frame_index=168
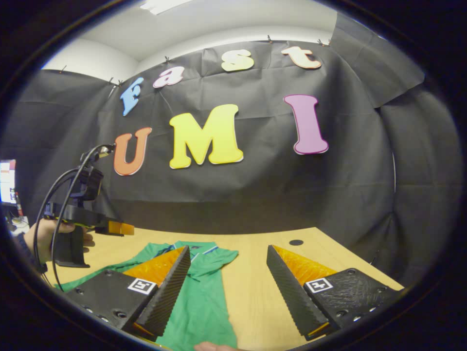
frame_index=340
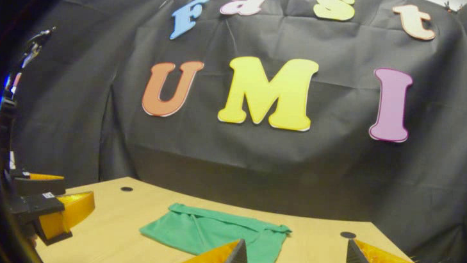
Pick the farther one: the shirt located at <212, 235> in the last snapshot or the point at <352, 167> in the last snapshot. the point at <352, 167> in the last snapshot
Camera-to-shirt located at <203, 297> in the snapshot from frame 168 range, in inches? ~9 inches
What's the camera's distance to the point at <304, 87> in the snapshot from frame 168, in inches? ~23 inches
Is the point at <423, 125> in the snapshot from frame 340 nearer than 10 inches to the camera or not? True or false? false
